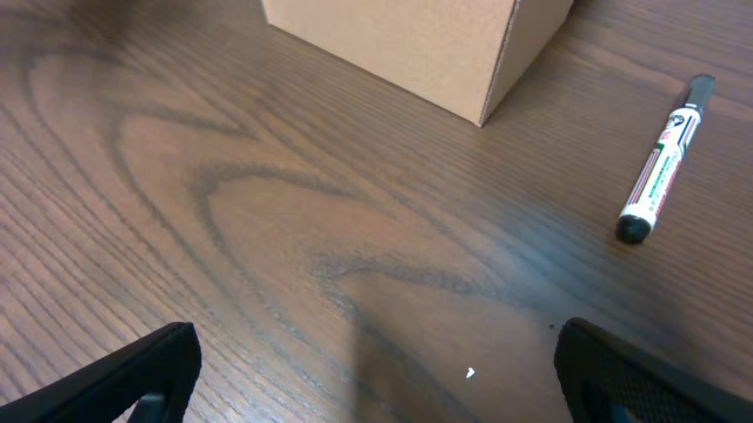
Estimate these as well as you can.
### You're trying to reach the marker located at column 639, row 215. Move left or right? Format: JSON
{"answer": "right"}

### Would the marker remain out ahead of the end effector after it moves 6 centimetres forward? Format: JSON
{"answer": true}

